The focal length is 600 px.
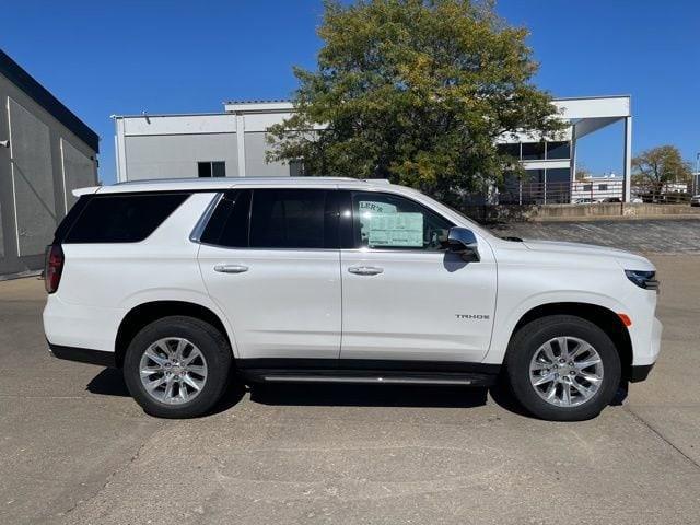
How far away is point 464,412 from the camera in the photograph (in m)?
4.93

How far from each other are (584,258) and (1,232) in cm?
1464

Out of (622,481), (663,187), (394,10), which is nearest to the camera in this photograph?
(622,481)

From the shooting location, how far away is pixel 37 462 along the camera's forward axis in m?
4.01

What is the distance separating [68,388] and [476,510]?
4.12m

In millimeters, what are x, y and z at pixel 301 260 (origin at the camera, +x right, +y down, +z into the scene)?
(-375, -13, 4602)

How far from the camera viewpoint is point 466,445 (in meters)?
4.25

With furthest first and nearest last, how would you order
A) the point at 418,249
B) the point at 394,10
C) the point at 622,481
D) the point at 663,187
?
the point at 663,187, the point at 394,10, the point at 418,249, the point at 622,481

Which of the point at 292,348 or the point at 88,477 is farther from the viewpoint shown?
the point at 292,348

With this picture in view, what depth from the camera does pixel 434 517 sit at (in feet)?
10.7

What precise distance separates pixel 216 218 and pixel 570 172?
1344 inches

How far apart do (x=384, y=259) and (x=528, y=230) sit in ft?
72.8

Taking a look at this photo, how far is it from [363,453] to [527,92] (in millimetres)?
18976

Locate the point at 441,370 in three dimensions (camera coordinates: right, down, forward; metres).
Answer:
(0.71, 0.84, 4.65)

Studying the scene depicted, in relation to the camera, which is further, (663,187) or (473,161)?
(663,187)

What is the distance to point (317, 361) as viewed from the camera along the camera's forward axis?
4.70 metres

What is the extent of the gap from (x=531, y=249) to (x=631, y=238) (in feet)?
67.2

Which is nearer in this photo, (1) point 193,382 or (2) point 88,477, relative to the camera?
(2) point 88,477

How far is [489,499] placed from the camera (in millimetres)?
3479

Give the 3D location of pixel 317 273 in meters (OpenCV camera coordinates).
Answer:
(-0.25, 0.09, 4.57)

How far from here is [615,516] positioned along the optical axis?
3.28 metres

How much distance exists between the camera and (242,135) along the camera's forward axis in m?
29.2

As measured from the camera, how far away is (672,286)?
12.6 metres
